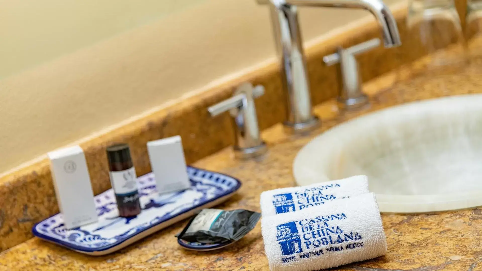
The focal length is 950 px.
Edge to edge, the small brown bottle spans 1.1 inches.
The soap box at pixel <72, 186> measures 1.5 inches across.
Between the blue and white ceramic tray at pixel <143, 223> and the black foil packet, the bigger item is the blue and white ceramic tray.
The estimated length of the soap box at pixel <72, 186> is 3.3 inches.
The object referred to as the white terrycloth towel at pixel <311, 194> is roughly 4.2 inches long.
